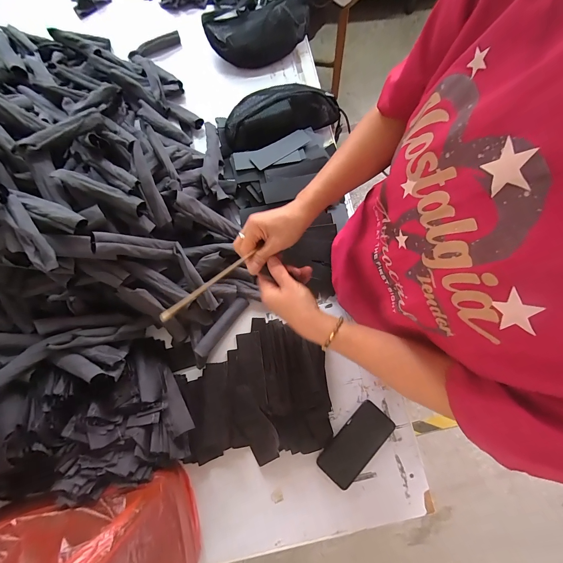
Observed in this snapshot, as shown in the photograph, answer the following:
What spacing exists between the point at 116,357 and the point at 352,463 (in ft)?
1.639

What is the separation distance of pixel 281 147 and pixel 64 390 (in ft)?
2.136

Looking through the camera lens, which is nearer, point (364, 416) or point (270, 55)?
point (364, 416)

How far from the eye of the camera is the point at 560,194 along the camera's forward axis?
0.179m

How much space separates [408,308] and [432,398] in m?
0.120

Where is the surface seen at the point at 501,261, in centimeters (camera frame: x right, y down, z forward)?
(16.2, -1.5, 21.4)

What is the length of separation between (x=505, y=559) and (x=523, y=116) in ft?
5.833

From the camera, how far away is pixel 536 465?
10.34 inches

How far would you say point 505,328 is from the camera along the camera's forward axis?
22.5cm

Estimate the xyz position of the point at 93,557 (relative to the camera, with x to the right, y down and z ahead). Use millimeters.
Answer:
(-237, 348, 366)

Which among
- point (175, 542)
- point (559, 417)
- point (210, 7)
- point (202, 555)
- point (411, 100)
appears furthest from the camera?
point (210, 7)

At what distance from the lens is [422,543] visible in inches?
48.55

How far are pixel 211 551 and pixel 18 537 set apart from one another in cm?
30.9

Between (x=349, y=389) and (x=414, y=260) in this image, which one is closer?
(x=414, y=260)

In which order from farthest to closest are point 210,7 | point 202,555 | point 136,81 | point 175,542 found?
point 210,7, point 136,81, point 202,555, point 175,542

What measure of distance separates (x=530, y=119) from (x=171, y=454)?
2.091 feet

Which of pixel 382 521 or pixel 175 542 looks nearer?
pixel 175 542

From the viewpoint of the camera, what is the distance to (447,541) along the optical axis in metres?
1.228

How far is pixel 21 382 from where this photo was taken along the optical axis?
1.681 ft

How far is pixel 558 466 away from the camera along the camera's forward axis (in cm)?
23.9

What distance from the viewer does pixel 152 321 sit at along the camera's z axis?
1.954 feet

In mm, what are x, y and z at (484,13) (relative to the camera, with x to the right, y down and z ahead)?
(158, -209, 227)

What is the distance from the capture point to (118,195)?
1.648ft
